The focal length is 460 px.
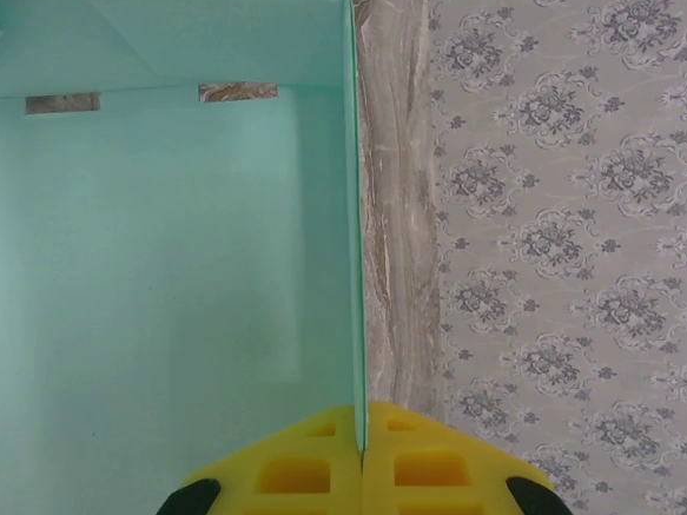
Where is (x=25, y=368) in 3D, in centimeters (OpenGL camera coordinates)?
(-9.1, -3.2, -13.4)

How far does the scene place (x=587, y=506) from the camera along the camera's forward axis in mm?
440

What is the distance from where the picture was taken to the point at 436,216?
0.428 m

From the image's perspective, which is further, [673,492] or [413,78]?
[673,492]

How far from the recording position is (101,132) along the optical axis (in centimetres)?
14.7

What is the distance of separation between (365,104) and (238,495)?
28.3cm

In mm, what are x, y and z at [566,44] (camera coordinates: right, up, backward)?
(184, 176, -370)

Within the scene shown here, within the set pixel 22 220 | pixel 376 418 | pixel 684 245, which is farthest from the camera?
pixel 684 245

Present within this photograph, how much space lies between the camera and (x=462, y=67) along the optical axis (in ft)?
1.359

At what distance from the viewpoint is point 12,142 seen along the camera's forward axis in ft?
0.436

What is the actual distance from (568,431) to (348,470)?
1.467 feet

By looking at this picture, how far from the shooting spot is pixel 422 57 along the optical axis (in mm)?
388

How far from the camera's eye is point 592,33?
359 millimetres

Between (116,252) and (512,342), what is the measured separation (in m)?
0.388

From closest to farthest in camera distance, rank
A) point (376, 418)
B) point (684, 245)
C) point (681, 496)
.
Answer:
point (376, 418)
point (684, 245)
point (681, 496)

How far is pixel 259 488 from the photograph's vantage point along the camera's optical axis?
0.221 feet

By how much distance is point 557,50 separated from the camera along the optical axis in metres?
0.374

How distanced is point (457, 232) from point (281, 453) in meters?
0.399

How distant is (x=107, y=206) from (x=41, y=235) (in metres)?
0.020

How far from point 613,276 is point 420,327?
0.172m

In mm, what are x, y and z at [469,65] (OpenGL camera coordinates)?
(115, 174, -411)

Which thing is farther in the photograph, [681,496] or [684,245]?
[681,496]

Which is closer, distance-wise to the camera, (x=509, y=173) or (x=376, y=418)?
(x=376, y=418)
